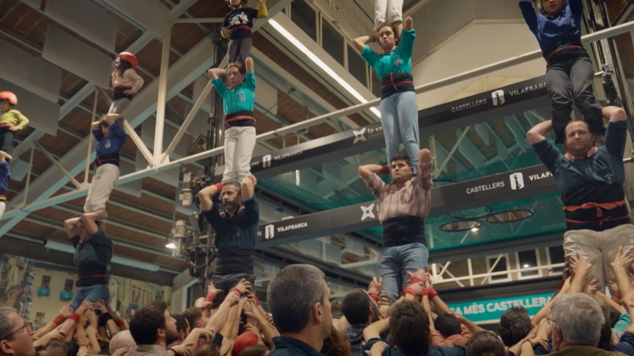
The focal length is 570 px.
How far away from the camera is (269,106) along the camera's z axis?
10.7 m

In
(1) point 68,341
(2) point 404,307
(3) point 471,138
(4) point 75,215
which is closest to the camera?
(2) point 404,307

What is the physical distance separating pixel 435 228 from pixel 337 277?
3888 mm

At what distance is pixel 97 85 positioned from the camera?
928 cm

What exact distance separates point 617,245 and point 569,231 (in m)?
0.33

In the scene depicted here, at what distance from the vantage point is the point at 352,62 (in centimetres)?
1237

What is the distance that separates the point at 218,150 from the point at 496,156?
4.25 m

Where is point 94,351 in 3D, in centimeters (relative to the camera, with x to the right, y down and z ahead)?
(-182, 142, 474)

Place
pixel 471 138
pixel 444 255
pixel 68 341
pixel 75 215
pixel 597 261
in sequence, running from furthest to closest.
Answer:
1. pixel 75 215
2. pixel 444 255
3. pixel 471 138
4. pixel 68 341
5. pixel 597 261

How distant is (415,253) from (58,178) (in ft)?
28.0

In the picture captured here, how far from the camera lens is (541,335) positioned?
9.60 feet

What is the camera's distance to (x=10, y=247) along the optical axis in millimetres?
12588

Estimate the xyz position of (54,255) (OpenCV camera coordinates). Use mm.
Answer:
(-6203, 1849, 13704)

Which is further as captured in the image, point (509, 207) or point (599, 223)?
point (509, 207)

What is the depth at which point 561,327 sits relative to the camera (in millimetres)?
2257

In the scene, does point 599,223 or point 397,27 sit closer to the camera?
point 599,223

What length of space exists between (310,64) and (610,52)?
17.0ft

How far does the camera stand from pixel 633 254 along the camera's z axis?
356 cm

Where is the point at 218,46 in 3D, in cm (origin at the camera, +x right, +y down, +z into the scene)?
(-162, -216, 942)

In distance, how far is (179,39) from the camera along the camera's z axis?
990 cm

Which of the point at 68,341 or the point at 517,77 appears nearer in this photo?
the point at 68,341

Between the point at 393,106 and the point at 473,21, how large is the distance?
7.53 metres

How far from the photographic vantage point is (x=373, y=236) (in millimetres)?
11644
